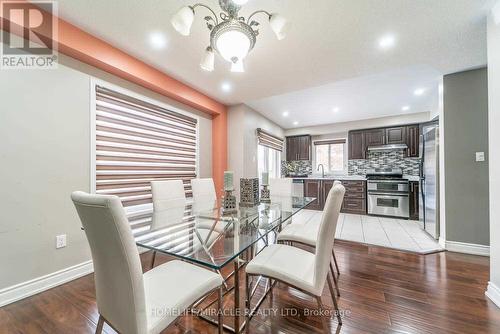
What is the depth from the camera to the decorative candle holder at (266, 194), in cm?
255.7
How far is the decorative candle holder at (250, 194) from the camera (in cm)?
234.2
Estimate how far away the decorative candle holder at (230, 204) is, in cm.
209.4
